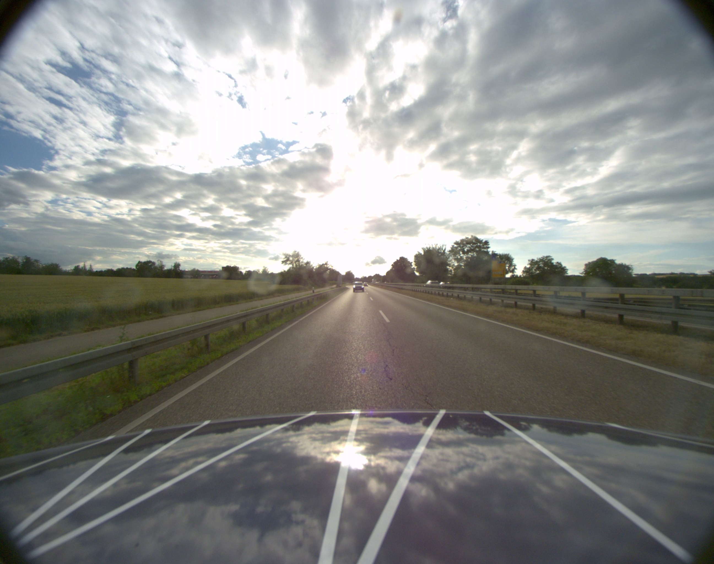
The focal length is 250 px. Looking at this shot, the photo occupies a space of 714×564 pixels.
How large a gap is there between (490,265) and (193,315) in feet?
135

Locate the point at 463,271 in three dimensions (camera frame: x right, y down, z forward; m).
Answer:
(20.56, -2.67, 49.07)

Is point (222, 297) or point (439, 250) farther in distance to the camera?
point (439, 250)

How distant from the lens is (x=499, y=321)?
926 cm

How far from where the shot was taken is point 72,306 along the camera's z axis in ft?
40.8

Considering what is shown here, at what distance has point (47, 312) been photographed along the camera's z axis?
34.3 ft

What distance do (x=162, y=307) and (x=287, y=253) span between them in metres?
63.6

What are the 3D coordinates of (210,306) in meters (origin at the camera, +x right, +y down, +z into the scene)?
(-11.59, 1.72, 19.56)

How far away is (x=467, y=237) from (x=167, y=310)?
47.9m

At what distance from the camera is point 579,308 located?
29.9 feet

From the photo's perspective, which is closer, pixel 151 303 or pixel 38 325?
pixel 38 325

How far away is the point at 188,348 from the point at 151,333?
8.14 meters

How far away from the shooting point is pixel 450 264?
6851cm

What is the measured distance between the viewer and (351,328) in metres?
9.01

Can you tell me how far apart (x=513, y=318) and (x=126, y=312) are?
19139 mm

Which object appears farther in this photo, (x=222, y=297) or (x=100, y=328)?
(x=222, y=297)

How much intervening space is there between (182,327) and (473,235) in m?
47.9

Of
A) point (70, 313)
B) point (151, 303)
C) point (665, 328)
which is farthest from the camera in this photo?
point (151, 303)

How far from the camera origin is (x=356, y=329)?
8.85 meters

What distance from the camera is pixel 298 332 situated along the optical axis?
336 inches

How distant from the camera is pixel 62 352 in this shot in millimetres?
8170

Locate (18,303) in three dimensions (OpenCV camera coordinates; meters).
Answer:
(-18.36, 1.00, 13.53)

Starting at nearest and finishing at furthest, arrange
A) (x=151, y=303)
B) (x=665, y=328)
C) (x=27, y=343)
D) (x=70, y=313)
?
1. (x=665, y=328)
2. (x=27, y=343)
3. (x=70, y=313)
4. (x=151, y=303)
